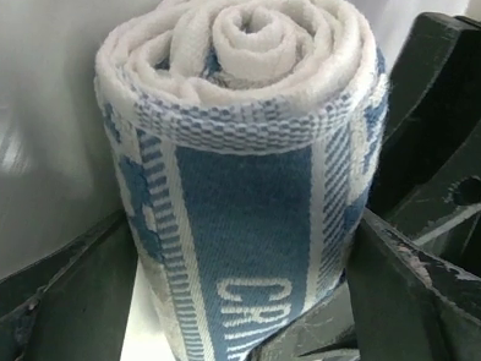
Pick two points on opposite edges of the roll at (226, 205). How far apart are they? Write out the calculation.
True span ≈ 5.6 cm
Endpoints: (132, 229), (375, 168)
Apparent span = √((375 - 132)² + (229 - 168)²) = 251 px
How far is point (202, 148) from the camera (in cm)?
9.7
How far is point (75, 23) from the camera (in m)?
0.110
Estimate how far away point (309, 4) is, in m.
0.120
